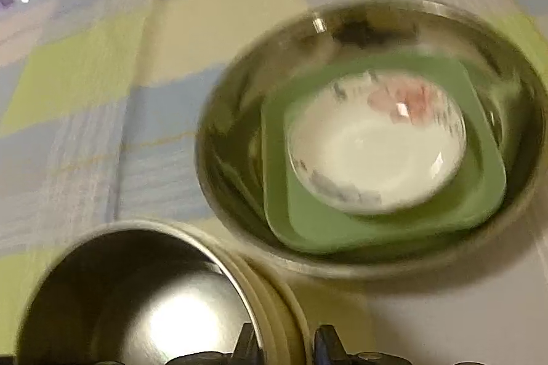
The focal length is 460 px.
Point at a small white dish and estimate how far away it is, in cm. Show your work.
Pixel: (374, 142)
Edges: (291, 164), (463, 120)
Span in pixels = √((463 - 291)² + (164 - 120)²) = 178 px
Physical span ≈ 10.5 cm
Depth = focal length × physical span / span in pixels = 460 × 10.5 / 178 = 27.1 cm
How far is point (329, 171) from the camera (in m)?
0.273
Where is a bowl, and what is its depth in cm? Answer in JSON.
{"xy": [337, 34], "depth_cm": 30.5}
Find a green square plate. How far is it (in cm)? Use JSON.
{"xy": [299, 220], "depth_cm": 27.0}
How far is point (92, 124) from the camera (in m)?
0.381
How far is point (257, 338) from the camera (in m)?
0.117
